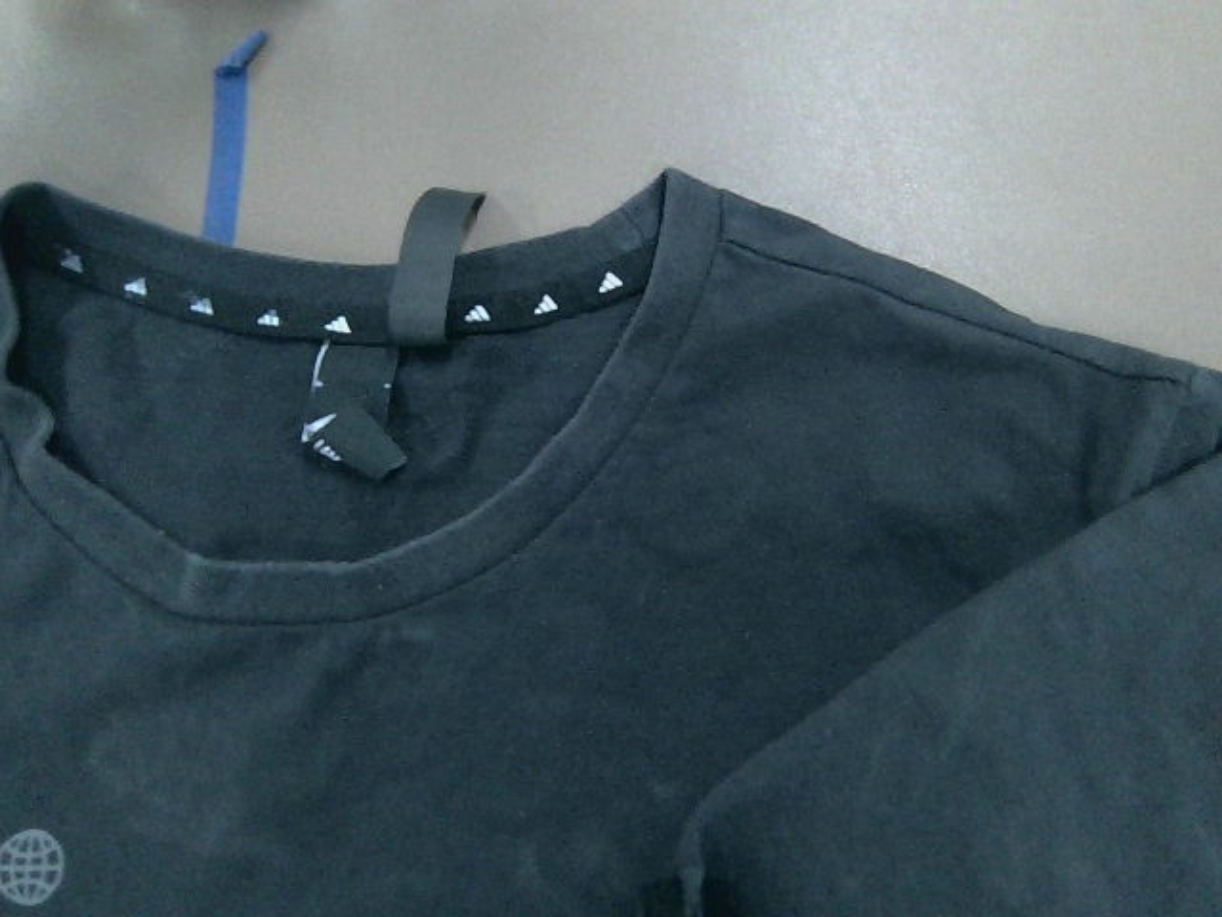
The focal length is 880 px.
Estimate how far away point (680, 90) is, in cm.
26.1
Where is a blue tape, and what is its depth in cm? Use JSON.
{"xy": [231, 71], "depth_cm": 26.6}
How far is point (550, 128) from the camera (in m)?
0.26
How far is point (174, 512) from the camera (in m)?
0.24
